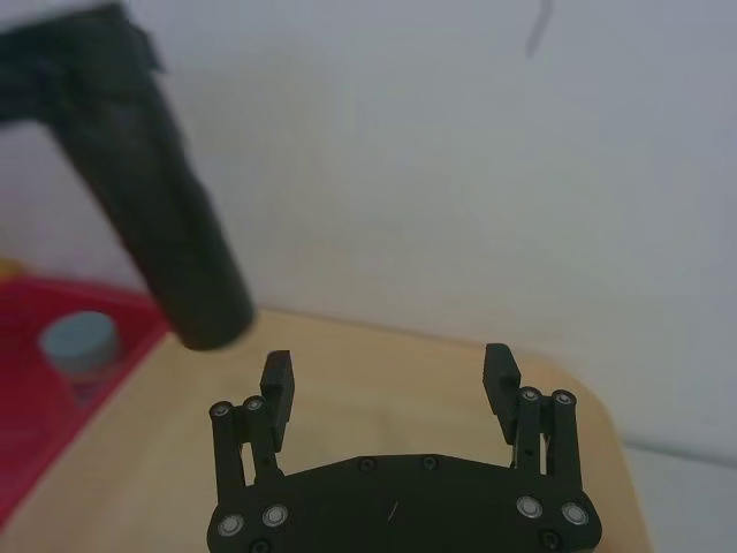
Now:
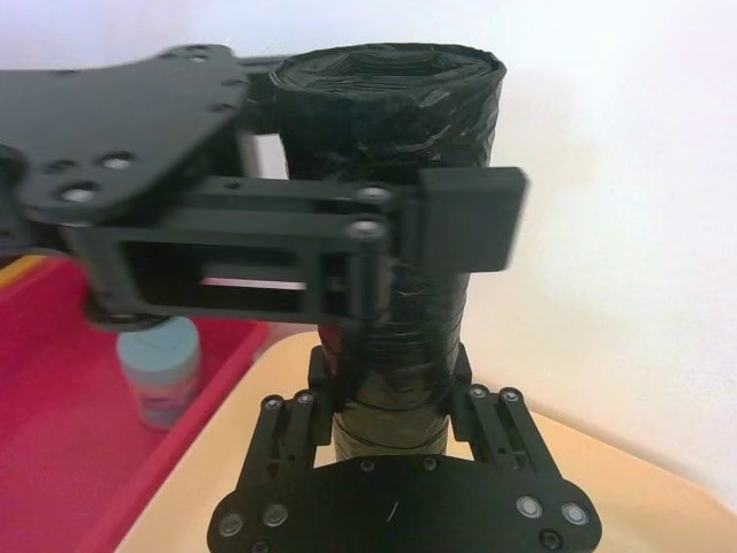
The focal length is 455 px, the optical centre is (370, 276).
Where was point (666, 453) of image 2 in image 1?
[519, 344]
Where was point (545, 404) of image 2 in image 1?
[417, 328]
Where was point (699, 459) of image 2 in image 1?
[543, 341]
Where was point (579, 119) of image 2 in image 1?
[343, 83]
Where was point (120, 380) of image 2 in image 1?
[58, 387]
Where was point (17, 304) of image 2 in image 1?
out of view
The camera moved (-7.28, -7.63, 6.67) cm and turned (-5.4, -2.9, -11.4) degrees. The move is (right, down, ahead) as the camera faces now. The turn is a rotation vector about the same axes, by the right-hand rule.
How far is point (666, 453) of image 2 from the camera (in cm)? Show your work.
Match in image 1: (519, 344)
Lens distortion: small
With the camera's turn undone = (519, 344) rotated by (5.4, 2.9, 11.4) degrees = (530, 332)
Disparity in x = 530 - 666 = -136 px
Pixels from centre = 530 - 370 = 160 px
Depth = (focal length * move right - pixels from centre * move ahead) / disparity = (455 * (-7.28) - 160 * 6.67) / (-136) = (-3312.4 - 1067.2) / (-136) = -4379.6 / (-136) = 32.2 cm
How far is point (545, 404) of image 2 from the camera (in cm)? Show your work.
Match in image 1: (417, 328)
Lens distortion: small
With the camera's turn undone = (417, 328) rotated by (5.4, 2.9, 11.4) degrees = (433, 296)
Disparity in x = 433 - 545 = -112 px
Pixels from centre = 433 - 370 = 63 px
Depth = (focal length * move right - pixels from centre * move ahead) / disparity = (455 * (-7.28) - 63 * 6.67) / (-112) = (-3312.4 - 420.21) / (-112) = -3732.61 / (-112) = 33.3 cm
